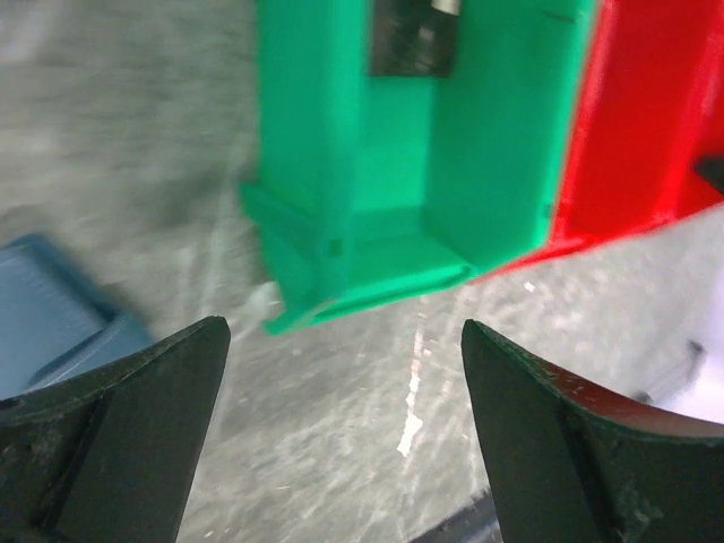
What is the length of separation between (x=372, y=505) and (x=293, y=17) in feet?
1.09

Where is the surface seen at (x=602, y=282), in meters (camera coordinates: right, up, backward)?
(0.239, -0.008, -0.435)

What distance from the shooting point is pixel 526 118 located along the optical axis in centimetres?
19.6

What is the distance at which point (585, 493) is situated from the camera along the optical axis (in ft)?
0.24

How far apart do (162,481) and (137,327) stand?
9.1cm

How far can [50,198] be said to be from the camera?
158mm

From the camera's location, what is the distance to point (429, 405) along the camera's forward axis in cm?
33.9

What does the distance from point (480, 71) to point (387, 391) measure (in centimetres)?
20.4

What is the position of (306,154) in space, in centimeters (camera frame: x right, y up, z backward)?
(-1.8, 4.0, -14.6)

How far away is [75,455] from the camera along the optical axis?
73 mm

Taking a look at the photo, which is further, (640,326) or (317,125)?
(640,326)

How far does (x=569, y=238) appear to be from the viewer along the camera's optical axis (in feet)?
0.97

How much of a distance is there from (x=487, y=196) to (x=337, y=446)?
188 mm

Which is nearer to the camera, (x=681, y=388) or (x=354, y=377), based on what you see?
(x=354, y=377)

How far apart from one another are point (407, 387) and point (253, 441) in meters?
0.12

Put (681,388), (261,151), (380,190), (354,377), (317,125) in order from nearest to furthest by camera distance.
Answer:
1. (317,125)
2. (261,151)
3. (380,190)
4. (354,377)
5. (681,388)

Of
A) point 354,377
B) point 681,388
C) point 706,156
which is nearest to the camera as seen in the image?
point 354,377

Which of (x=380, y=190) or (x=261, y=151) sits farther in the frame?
(x=380, y=190)

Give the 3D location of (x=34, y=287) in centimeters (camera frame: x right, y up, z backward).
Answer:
(-11.0, -0.5, -14.7)

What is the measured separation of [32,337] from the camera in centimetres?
15.1

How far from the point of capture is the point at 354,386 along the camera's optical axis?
0.28m

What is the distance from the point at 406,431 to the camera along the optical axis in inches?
13.10
